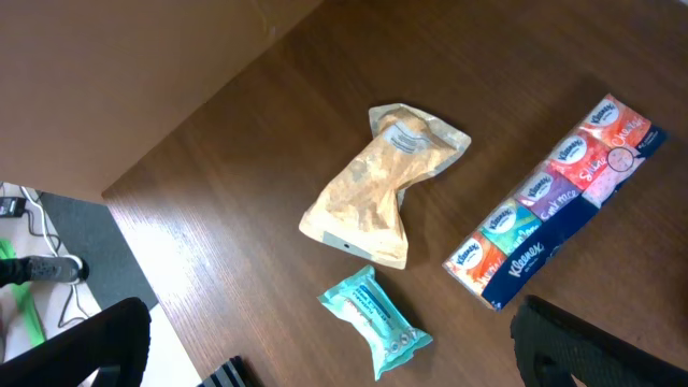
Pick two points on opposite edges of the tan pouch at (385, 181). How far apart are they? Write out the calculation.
Physical size ≈ 21.3 cm
Edges: (348, 252), (422, 112)
Size in the image = √((422 - 348)² + (252 - 112)²) = 158 px
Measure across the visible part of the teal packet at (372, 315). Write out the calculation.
Physical size ≈ 11.5 cm
Edges: (346, 278), (405, 362)
Size in the image = √((405 - 346)² + (362 - 278)²) = 103 px
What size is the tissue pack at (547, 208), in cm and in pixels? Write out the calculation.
Physical size ≈ 26.2 cm
Edges: (468, 289), (638, 115)
Size in the image = √((638 - 468)² + (289 - 115)²) = 243 px
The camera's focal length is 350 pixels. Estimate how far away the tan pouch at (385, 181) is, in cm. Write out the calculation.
Depth = focal length × physical size / size in the image = 350 × 21.3 / 158 = 47.2 cm
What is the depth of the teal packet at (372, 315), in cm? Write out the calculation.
Depth = focal length × physical size / size in the image = 350 × 11.5 / 103 = 39.1 cm
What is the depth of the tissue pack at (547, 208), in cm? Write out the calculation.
Depth = focal length × physical size / size in the image = 350 × 26.2 / 243 = 37.7 cm
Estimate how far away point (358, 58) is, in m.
0.531
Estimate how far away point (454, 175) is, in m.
0.457
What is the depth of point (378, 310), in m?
0.401
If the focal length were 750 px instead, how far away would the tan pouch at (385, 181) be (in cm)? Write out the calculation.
Depth = focal length × physical size / size in the image = 750 × 21.3 / 158 = 101.1 cm
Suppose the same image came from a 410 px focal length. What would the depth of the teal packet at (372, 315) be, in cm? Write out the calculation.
Depth = focal length × physical size / size in the image = 410 × 11.5 / 103 = 45.8 cm
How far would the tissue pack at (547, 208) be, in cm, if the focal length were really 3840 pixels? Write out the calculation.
Depth = focal length × physical size / size in the image = 3840 × 26.2 / 243 = 414.0 cm
